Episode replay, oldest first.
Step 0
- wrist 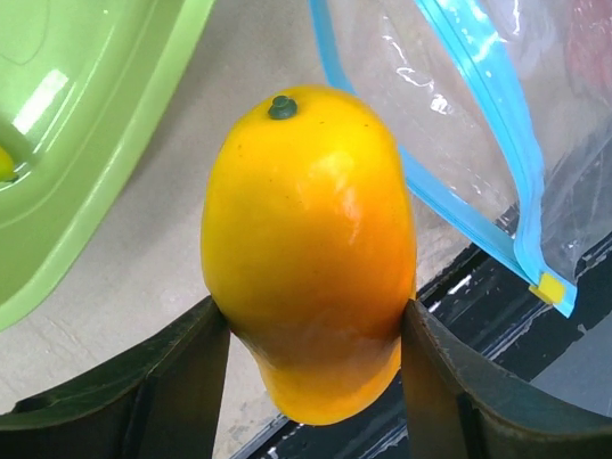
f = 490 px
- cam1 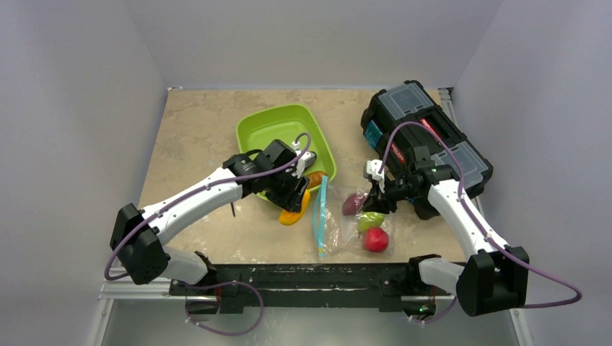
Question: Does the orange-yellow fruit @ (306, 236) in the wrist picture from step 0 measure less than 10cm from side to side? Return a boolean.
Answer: true

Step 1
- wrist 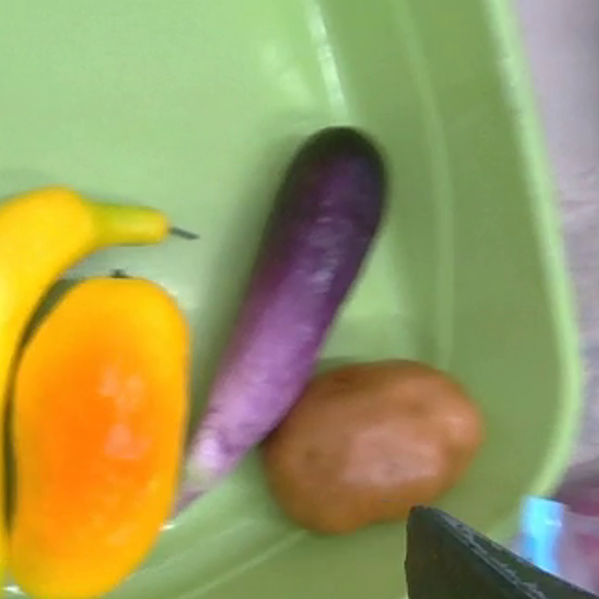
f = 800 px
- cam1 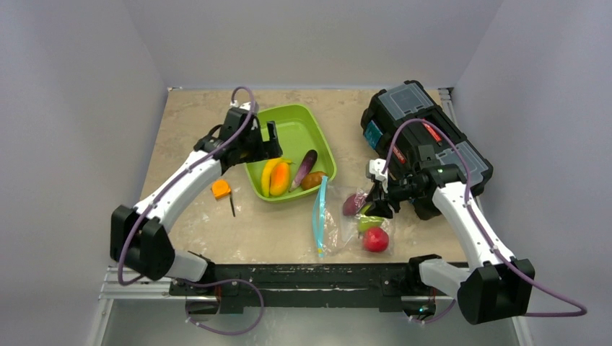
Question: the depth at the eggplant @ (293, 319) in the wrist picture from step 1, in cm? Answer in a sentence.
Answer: The distance from the camera to the eggplant @ (293, 319) in the wrist picture from step 1 is 30.8cm.

